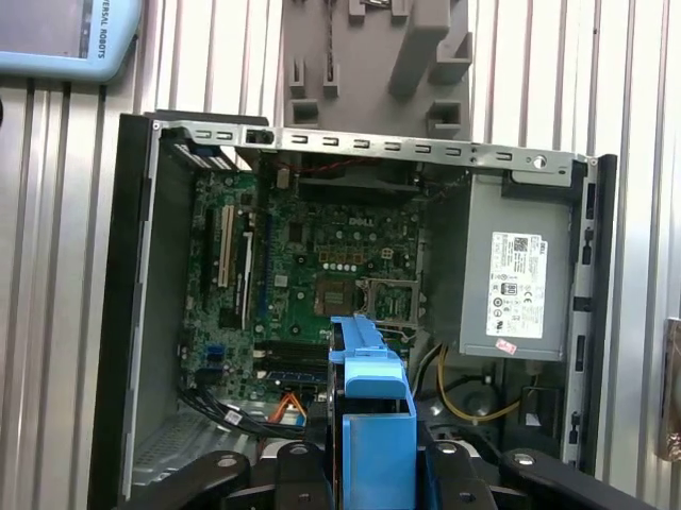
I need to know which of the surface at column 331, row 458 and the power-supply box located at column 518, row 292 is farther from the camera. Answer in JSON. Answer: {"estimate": "power-supply box located at column 518, row 292"}
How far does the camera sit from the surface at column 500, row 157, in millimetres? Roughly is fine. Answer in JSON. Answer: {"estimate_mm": 304}
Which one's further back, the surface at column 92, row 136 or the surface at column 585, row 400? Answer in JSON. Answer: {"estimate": "surface at column 92, row 136"}
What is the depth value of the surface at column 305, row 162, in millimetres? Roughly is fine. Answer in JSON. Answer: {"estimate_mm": 315}
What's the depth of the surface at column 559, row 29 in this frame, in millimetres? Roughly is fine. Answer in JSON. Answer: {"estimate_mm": 484}
